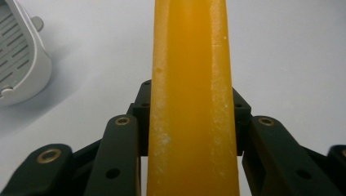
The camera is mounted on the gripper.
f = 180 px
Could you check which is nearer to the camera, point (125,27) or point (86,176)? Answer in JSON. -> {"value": "point (86,176)"}
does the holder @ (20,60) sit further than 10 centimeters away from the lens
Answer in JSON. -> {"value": true}
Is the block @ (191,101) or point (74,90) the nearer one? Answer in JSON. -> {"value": "block @ (191,101)"}
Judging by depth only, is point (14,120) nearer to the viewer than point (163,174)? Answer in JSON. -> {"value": false}
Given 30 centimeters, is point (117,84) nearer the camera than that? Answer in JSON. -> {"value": true}
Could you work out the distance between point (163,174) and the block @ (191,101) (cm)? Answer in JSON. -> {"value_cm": 3.0}
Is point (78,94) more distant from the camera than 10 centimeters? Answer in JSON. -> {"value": true}
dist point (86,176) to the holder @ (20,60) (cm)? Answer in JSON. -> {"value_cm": 18.4}
